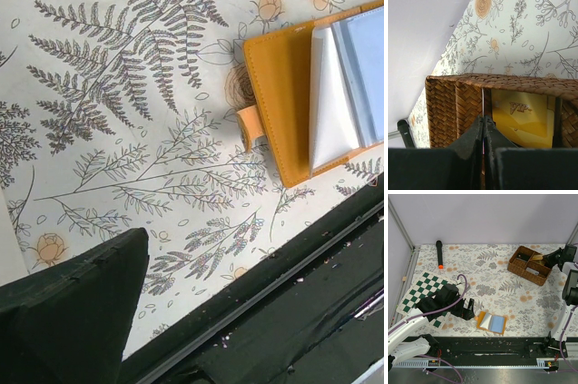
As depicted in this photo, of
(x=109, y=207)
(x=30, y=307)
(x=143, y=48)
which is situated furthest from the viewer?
(x=109, y=207)

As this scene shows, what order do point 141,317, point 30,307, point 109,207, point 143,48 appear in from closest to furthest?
1. point 30,307
2. point 143,48
3. point 109,207
4. point 141,317

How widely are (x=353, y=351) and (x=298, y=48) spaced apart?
26.0cm

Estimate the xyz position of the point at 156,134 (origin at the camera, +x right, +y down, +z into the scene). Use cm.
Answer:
(-2.2, -3.9, 27.1)

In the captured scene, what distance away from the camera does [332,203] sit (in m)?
0.30

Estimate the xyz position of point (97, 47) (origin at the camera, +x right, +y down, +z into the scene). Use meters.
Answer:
(-0.057, -0.090, 0.256)

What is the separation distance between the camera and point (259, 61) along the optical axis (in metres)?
0.25

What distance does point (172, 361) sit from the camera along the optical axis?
0.32 meters

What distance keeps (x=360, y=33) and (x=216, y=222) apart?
0.17 m

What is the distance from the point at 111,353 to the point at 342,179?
0.23 m

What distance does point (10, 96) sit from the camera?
10.14 inches

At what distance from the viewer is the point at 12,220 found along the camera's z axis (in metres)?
0.27

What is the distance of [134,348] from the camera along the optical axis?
0.30 metres

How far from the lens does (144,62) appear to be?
26.0cm

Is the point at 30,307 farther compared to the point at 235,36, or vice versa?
the point at 235,36

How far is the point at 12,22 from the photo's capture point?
249mm

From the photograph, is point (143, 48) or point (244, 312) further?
point (244, 312)

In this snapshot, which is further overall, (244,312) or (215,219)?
(244,312)

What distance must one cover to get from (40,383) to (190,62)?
0.22m

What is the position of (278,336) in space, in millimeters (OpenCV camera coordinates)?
(71, 119, 316)

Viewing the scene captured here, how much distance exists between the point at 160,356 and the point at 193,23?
0.807ft

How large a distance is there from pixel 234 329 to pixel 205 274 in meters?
0.05

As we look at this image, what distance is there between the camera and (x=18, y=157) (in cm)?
26.6
